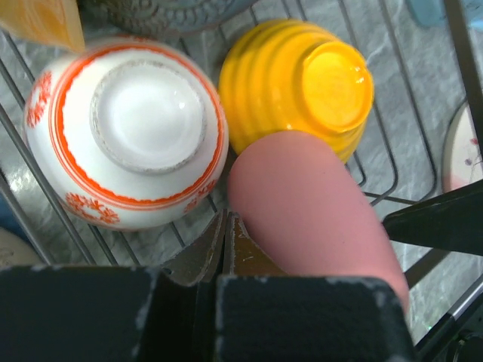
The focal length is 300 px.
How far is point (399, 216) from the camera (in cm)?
13.8
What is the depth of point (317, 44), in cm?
18.2
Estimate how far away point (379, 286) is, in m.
0.033
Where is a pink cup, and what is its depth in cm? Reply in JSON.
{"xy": [300, 205], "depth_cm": 12.6}
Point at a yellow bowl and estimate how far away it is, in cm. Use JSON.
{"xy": [290, 77], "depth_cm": 18.3}
